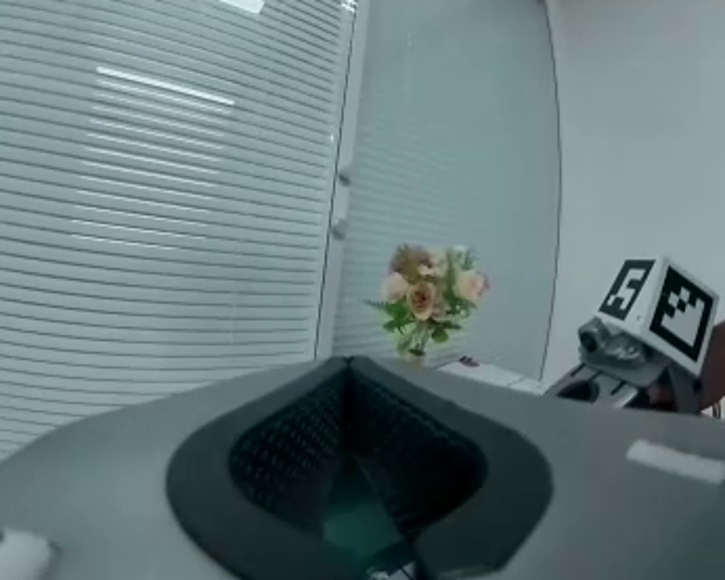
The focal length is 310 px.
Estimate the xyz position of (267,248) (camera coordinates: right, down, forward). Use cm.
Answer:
(-17.3, -7.2, 55.7)

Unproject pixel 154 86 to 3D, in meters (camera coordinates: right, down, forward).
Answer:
(-0.342, -0.309, 0.379)

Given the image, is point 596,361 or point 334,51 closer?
point 596,361

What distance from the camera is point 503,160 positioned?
93.4 centimetres

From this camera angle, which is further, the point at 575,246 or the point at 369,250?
the point at 575,246

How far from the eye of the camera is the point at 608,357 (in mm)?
223

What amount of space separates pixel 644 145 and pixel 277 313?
67.16 inches

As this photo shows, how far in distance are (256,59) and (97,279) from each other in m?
0.470

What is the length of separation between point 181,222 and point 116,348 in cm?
23.2

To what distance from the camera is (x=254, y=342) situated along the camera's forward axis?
578mm

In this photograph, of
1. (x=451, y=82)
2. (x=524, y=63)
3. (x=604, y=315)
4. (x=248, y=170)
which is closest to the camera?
(x=604, y=315)

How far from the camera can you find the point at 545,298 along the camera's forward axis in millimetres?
1245

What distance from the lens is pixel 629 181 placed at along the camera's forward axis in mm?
1158

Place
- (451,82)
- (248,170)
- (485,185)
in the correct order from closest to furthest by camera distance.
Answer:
1. (248,170)
2. (451,82)
3. (485,185)

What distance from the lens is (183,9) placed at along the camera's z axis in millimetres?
359

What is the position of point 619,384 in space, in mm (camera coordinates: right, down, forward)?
(190, 80, 206)

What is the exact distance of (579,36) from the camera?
1182 millimetres

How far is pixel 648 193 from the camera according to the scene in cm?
111.3

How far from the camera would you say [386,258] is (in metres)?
0.711

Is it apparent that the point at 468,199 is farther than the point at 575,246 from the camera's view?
No

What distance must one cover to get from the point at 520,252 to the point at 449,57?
2.310ft

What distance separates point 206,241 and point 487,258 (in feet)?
2.583

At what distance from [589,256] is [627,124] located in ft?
2.240
